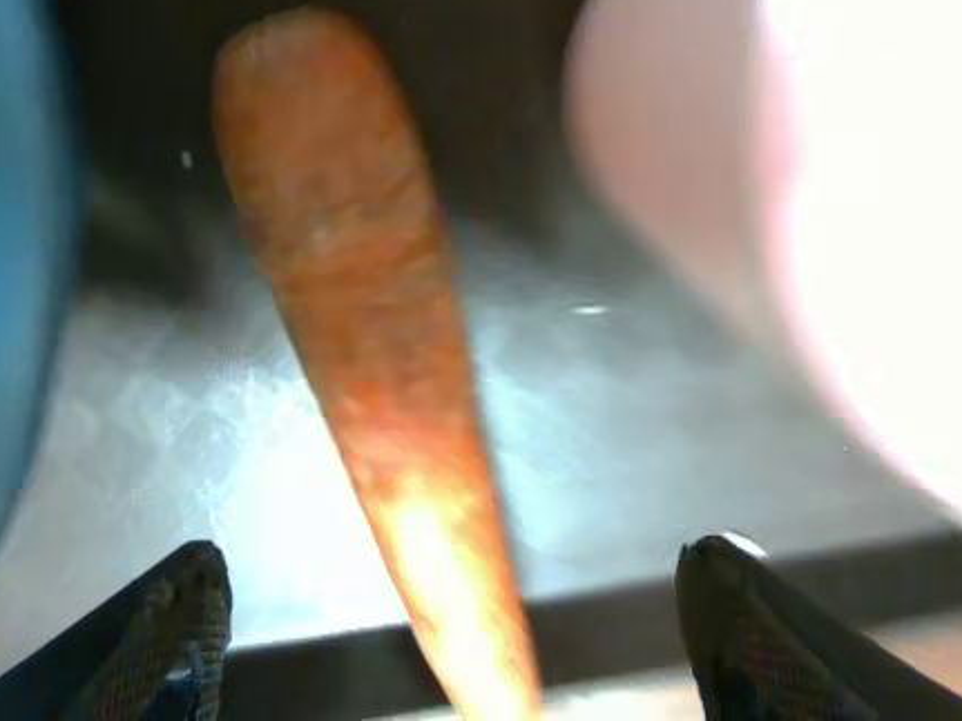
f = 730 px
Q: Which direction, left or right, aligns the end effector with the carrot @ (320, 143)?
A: left
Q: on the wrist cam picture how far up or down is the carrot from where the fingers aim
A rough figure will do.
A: up: 5 centimetres
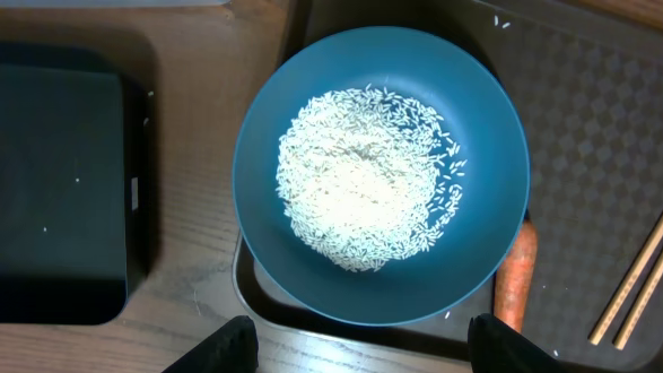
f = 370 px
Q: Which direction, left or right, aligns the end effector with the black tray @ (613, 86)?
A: right
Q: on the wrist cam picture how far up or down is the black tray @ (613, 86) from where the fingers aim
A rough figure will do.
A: up: 3 centimetres
